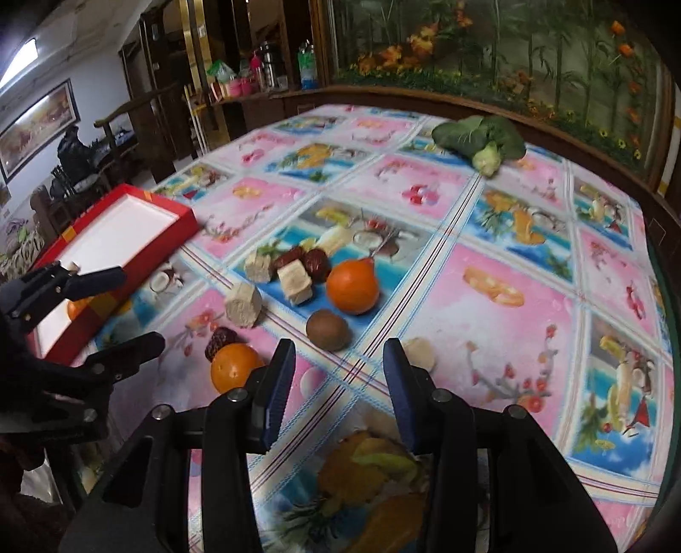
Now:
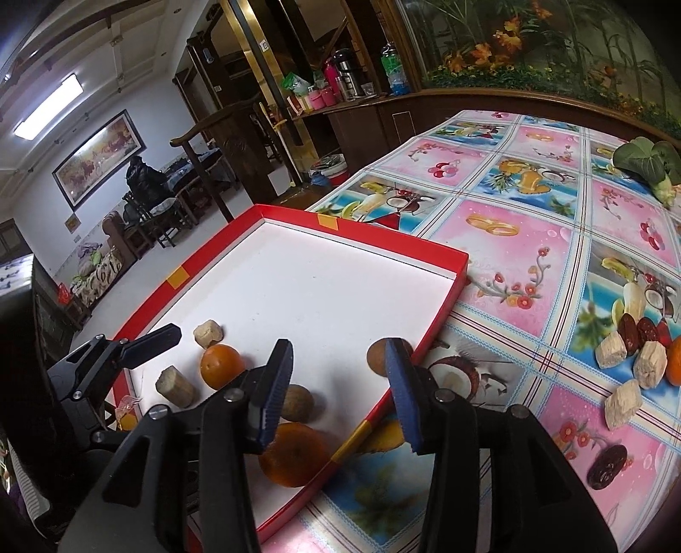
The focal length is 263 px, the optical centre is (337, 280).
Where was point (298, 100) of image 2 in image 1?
[220, 87]
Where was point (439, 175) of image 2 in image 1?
[247, 160]
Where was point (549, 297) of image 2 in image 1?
[246, 236]
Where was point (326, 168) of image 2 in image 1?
hidden
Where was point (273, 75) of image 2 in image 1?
[203, 60]
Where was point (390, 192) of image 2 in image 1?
[205, 174]
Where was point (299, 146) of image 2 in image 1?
[215, 130]
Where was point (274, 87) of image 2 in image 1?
[202, 71]
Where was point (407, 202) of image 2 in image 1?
[209, 181]
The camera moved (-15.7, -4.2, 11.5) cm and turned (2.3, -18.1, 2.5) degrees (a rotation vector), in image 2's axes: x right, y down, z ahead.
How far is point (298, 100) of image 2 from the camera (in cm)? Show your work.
Match in image 1: (220, 87)
Lens distortion: too large to triangulate
Estimated depth ≈ 153.6 cm
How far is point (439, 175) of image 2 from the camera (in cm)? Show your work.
Match in image 1: (247, 160)
Lens distortion: too large to triangulate
Estimated depth ≈ 29.5 cm
